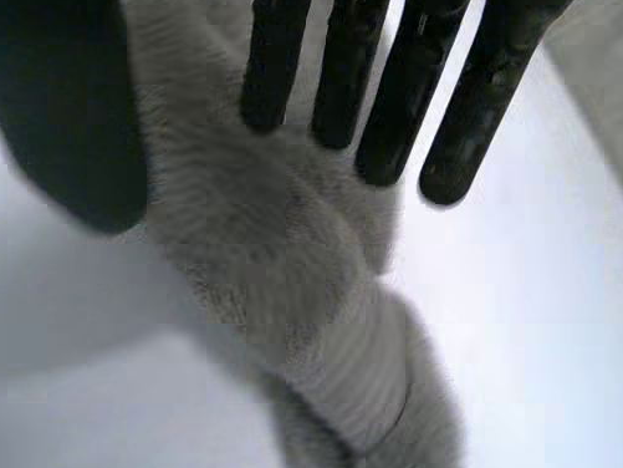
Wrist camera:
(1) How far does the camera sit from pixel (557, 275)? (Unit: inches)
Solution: 16.0 in
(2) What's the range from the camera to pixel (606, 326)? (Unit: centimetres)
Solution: 42.6 cm
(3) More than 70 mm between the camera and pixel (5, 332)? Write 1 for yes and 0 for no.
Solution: 1
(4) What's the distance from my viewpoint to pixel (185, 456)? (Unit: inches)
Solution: 6.4 in
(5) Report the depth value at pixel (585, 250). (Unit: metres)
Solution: 0.468 m
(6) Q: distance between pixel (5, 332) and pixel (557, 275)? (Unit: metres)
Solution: 0.390 m
